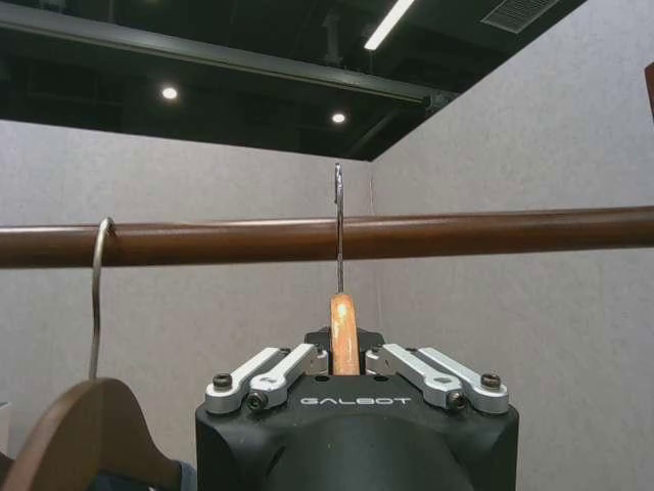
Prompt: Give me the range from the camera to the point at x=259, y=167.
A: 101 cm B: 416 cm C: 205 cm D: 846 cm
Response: C

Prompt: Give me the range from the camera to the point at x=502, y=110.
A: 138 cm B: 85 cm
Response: A

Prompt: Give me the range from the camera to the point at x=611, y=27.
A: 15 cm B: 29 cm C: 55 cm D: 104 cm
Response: D

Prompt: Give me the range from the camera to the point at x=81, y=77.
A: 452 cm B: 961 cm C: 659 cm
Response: A

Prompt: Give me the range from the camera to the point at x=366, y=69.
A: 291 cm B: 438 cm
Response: B

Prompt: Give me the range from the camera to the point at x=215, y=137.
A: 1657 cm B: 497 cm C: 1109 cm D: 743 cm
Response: B

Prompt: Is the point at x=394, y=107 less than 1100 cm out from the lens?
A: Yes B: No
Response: A

